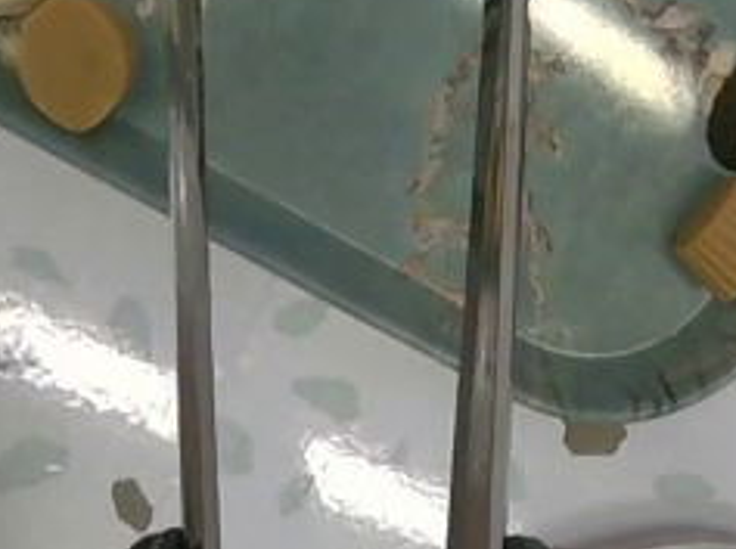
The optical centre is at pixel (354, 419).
Query: Suppose the camera sits at the origin with axes x right, y down, z forward. Where, in millimetres, is the tan disc?
Result: [-53, -70, 237]
